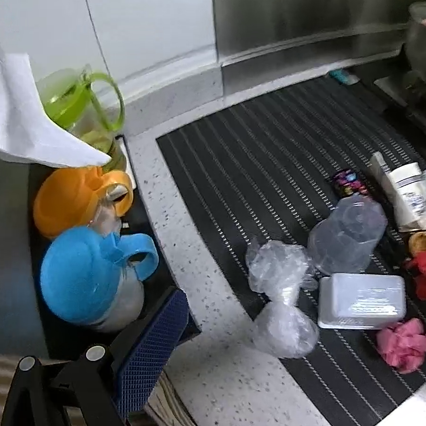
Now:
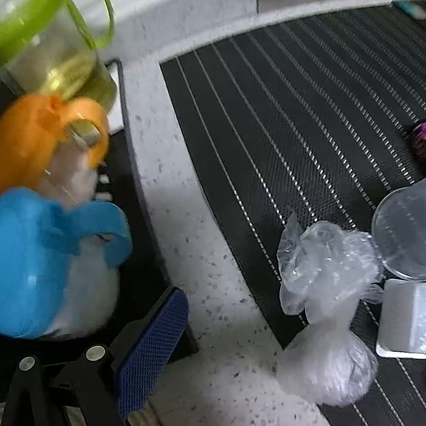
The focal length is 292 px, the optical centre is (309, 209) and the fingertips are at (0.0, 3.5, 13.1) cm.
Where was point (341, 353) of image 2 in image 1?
[291, 322]
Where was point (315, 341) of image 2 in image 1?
[273, 315]
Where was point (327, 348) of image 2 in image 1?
[281, 319]
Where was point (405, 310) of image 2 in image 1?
[329, 292]
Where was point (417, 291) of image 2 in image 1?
[334, 278]
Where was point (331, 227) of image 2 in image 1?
[277, 243]
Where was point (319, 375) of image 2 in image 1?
[277, 335]
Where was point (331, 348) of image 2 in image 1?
[284, 319]
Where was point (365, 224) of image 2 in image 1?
[303, 241]
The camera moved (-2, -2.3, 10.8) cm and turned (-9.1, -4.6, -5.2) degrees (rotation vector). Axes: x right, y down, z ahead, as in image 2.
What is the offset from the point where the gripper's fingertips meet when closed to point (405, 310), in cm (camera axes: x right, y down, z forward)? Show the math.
Same point in image 1: (329, 292)
Lens distortion: too large to triangulate
Depth ≈ 15.0 cm
Right of the camera ≈ 5.4 cm
Down from the camera ≈ 5.6 cm
Offset = (right, down, depth) - fingertips = (5.4, 5.6, 15.0) - (0.0, 3.5, 13.1) = (5.4, 2.1, 1.9) cm
Is that point where the fingertips would close? no
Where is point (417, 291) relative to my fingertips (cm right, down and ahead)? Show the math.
Same point in image 1: (334, 278)
Lens distortion: too large to triangulate
Depth ≈ 14.8 cm
Right of the camera ≈ 6.0 cm
Down from the camera ≈ 4.5 cm
Offset = (right, down, depth) - fingertips = (6.0, 4.5, 14.8) - (0.0, 3.5, 13.1) = (6.0, 1.0, 1.7) cm
Is that point where the fingertips would close? no
